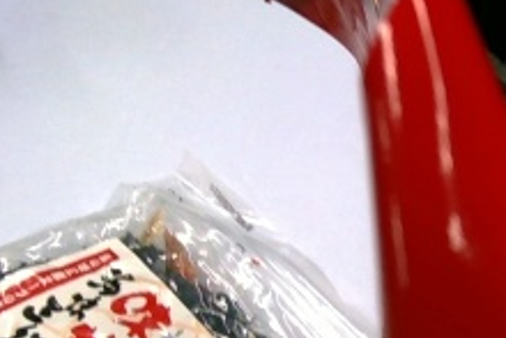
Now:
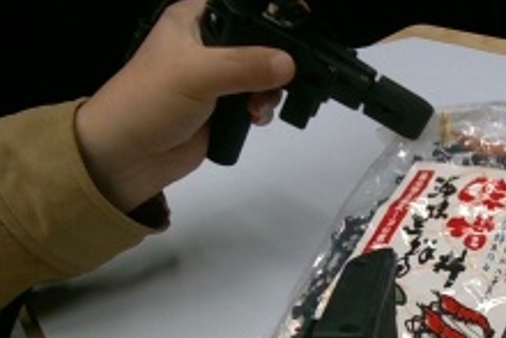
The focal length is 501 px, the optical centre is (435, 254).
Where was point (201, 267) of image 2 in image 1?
out of view
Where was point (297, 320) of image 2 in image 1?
out of view
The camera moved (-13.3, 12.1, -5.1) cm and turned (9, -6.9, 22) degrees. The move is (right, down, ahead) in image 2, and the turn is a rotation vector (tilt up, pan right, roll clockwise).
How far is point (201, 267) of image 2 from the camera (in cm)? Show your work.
In image 1: out of view, so can't triangulate
Depth: about 37.3 cm
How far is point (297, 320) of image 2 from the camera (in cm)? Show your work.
In image 1: out of view, so can't triangulate
Depth: about 28.8 cm
